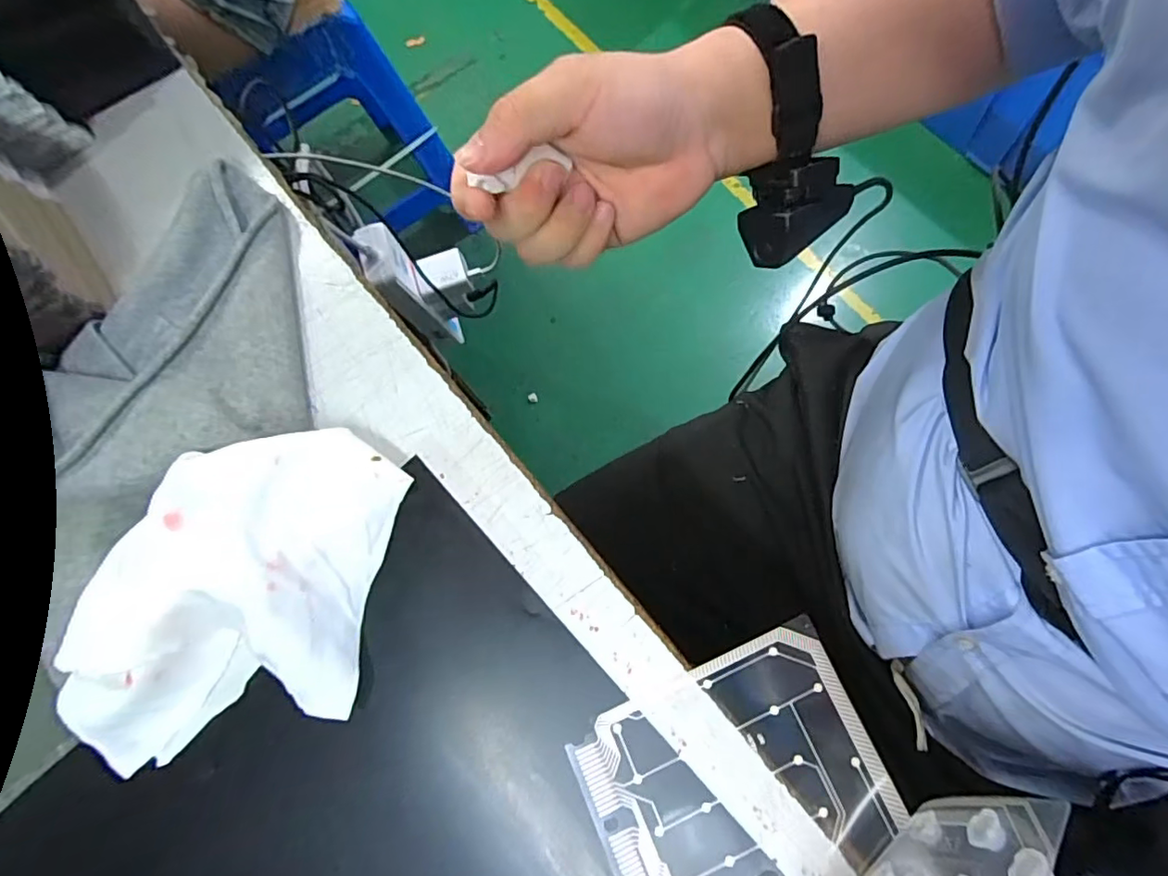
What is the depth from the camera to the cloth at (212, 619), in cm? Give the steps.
Edges: (54, 657), (360, 657)
True size across the view: about 11.5 cm
Size in the image = 360 - 54 = 306 px
Focal length: about 560 px
Distance = focal length * true size / size in the image = 560 * 11.5 / 306 = 21.0 cm
